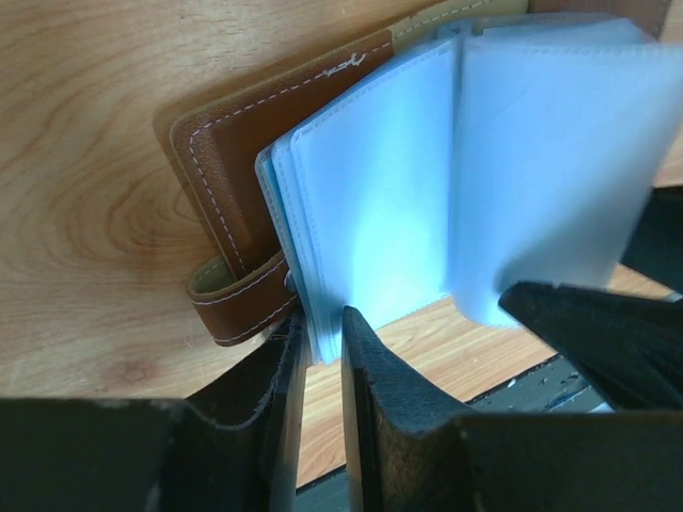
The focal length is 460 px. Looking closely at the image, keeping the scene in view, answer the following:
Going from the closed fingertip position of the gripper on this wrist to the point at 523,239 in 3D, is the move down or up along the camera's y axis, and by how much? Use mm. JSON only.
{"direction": "up", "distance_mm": 24}

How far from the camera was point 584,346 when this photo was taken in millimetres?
132

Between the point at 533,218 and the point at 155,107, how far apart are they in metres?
0.10

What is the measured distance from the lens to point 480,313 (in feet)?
0.53

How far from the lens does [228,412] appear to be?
0.07m

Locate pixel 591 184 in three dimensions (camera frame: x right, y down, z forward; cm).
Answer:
(6.8, -2.0, 12.8)

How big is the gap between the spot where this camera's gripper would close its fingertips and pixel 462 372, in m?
0.13

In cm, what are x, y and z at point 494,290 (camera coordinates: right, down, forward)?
(5.0, 1.1, 15.3)

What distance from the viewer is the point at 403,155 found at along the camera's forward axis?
0.405 feet

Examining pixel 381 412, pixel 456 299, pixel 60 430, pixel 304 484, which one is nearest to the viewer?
pixel 60 430

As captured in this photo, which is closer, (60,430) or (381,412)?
(60,430)

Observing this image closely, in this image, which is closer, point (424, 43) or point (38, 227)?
point (38, 227)

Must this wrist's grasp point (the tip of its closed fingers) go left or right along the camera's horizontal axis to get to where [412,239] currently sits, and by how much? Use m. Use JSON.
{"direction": "right", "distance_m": 0.028}

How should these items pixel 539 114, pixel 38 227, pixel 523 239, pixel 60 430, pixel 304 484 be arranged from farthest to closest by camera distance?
pixel 304 484
pixel 523 239
pixel 539 114
pixel 38 227
pixel 60 430

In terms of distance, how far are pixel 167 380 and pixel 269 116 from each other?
87mm

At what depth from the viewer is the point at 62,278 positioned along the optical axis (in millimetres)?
106

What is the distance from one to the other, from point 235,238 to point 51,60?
0.05 meters

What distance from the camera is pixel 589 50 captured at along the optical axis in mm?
110

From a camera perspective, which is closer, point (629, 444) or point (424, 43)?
point (629, 444)

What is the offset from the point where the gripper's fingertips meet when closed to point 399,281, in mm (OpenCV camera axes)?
(25, -11, 3)

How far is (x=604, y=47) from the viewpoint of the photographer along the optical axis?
0.11 meters

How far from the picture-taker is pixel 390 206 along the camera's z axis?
0.13m

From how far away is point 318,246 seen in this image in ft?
0.40

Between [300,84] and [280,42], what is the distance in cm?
1.0

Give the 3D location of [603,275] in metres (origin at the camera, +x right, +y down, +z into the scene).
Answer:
(0.086, 0.007, 0.153)

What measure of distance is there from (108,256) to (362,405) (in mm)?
72
